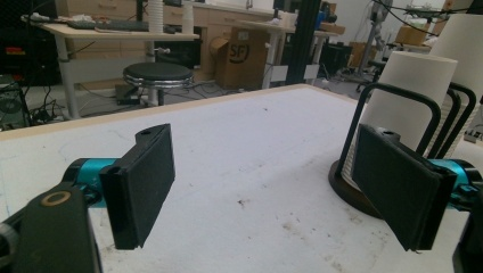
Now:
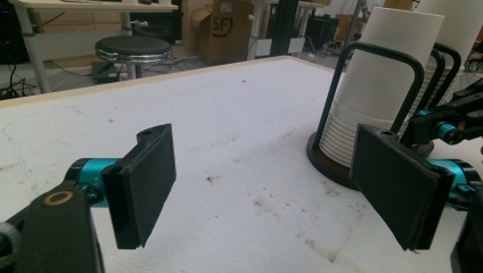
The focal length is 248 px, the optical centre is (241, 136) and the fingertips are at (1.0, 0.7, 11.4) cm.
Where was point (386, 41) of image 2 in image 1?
[404, 82]
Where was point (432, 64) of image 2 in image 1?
[448, 101]
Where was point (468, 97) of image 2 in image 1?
out of view
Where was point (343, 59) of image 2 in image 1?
[364, 98]
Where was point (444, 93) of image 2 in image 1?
[462, 128]
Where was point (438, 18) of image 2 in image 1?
[452, 63]
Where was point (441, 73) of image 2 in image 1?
[457, 109]
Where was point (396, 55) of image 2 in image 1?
[413, 95]
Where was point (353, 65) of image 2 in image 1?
[373, 102]
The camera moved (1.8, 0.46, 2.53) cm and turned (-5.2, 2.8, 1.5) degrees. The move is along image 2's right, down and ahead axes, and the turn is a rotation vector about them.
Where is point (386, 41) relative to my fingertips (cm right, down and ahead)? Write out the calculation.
Same point in image 1: (404, 82)
Lens distortion: small
Corrected for the turn = (404, 82) rotated by (5.2, -2.8, -1.5) degrees = (389, 56)
Parallax in y = 56 - 41 = 15 px
Pixels from centre = 56 - 136 = -80 px
Depth = (focal length × move down - pixels from centre × move ahead) / parallax = (248 × 0.46 - (-80) × 2.53) / 15 = (114.08 - (-202.4)) / 15 = 316.48 / 15 = 21.1 cm
Right of the camera ≈ 12.5 cm
Down from the camera ≈ -8.2 cm
Offset = (right, down, depth) - fingertips = (12.5, -8.2, 21.1) - (1.0, 0.7, 11.4) = (11.5, -8.9, 9.7) cm
Between the fingers? no
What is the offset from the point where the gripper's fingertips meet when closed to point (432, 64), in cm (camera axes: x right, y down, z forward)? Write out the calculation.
Same point in image 1: (448, 101)
Lens distortion: small, but there's too little parallax to triangulate reliably
Depth ≈ 23.8 cm
Right of the camera ≈ 18.5 cm
Down from the camera ≈ -7.0 cm
Offset = (right, down, depth) - fingertips = (18.5, -7.0, 23.8) - (1.0, 0.7, 11.4) = (17.5, -7.7, 12.4) cm
Between the fingers? no
